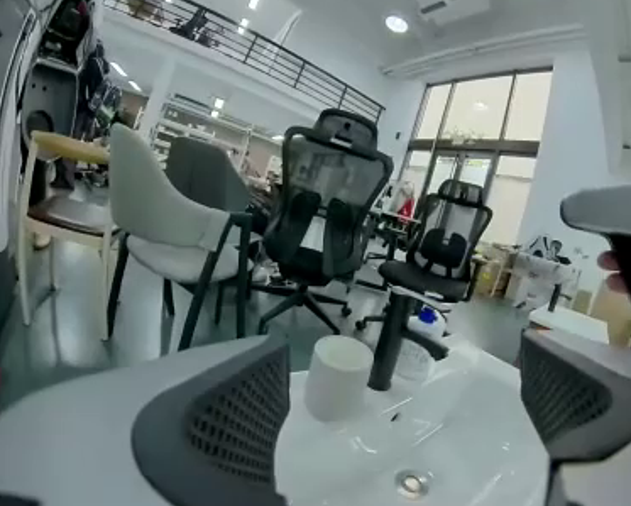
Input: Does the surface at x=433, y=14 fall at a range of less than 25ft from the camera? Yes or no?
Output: Yes
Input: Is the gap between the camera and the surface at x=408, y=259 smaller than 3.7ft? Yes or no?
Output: No
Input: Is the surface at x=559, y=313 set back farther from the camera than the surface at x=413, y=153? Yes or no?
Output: No
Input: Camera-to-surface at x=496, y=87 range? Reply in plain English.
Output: It's roughly 11.6ft from the lens.
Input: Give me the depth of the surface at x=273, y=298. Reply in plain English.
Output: I'd estimate 5.6ft.
